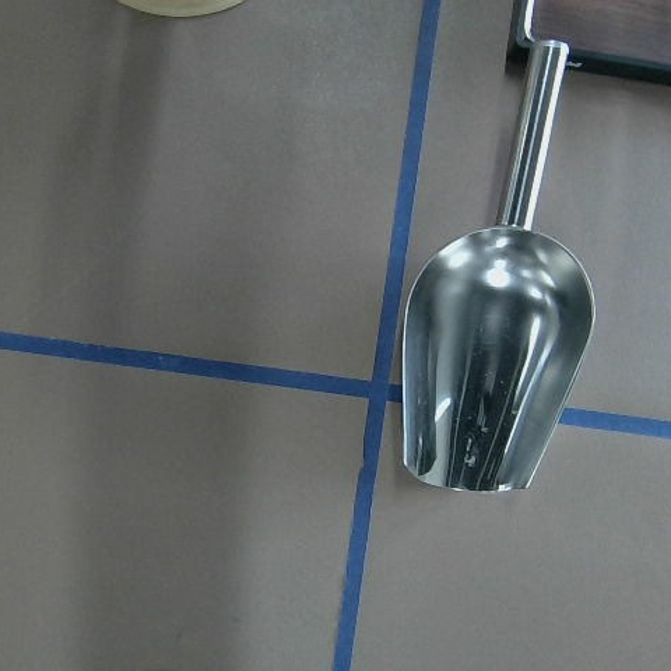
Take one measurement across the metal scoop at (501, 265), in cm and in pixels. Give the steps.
Real size ~ 8.2 cm
Endpoints: (448, 245), (593, 300)
Size in pixels = sqrt((593 - 448)**2 + (300 - 245)**2) = 155 px
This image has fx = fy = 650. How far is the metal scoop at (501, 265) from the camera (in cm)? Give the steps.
Depth = focal length * real size / size in pixels = 650 * 8.2 / 155 = 34.4 cm
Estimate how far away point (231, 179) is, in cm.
37.4
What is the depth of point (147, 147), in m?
0.372
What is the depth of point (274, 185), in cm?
37.5
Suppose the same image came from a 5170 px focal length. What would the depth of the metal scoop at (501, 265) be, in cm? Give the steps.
Depth = focal length * real size / size in pixels = 5170 * 8.2 / 155 = 273.5 cm
